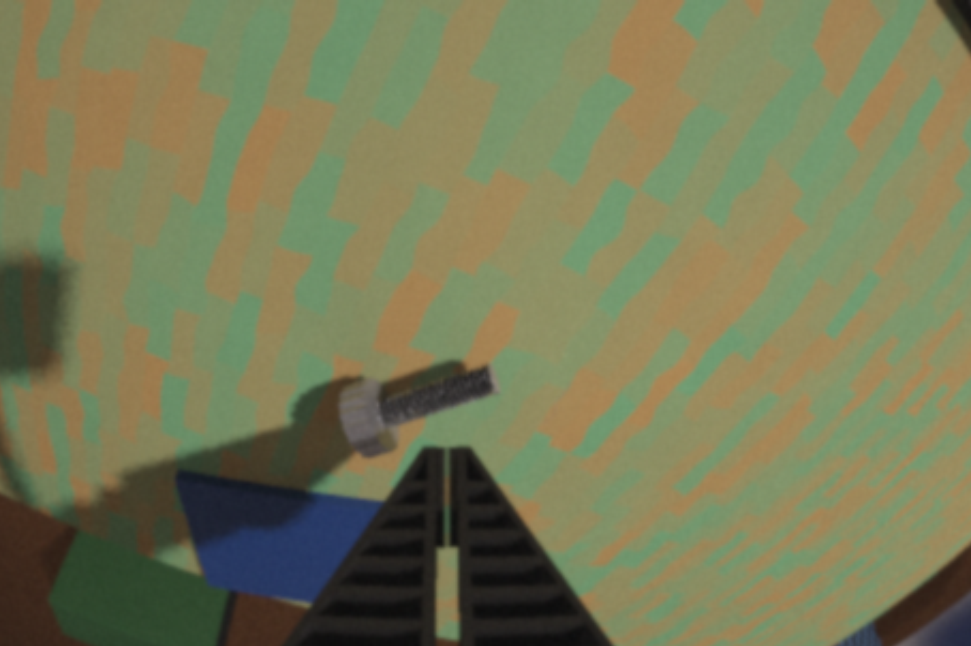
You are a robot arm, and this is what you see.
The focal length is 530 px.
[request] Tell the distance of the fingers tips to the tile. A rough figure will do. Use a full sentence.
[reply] The tile is located 11cm from the end effector's fingertips.
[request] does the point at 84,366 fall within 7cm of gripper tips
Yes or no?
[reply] No
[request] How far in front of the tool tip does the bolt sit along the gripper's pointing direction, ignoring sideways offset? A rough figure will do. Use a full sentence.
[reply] The fingertips would draw even with the bolt after a forward move of 2cm.
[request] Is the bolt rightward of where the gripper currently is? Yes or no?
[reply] No
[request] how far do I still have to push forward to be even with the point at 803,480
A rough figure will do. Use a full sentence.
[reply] The forward distance from the fingertips along the gripper's pointing direction to the point at 803,480 is 4cm.
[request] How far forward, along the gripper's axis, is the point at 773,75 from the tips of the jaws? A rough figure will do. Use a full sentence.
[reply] The remaining forward travel before the fingers are even with the point at 773,75 is 4cm.
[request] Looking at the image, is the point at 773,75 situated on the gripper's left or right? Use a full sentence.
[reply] To bring the tool in line with the point at 773,75, nudge it right.
